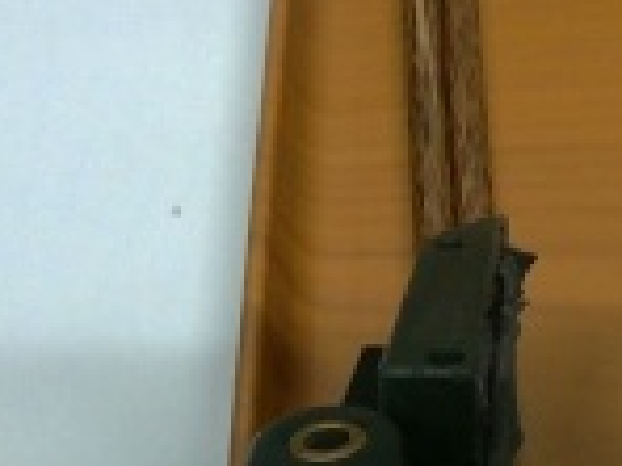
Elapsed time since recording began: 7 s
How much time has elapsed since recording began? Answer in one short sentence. 7 seconds have elapsed since recording began.
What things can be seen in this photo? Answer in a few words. Two brown sticks, a dark gripper, a wood-grain surface, a pale surface
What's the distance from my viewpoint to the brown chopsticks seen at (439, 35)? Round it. 18 centimeters
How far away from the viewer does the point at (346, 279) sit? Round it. 15 centimeters
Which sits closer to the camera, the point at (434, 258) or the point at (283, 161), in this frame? the point at (434, 258)
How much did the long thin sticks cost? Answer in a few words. Can't tell from the photo
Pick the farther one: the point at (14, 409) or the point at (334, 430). the point at (14, 409)
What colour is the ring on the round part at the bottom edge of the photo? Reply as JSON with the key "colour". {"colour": "gold"}
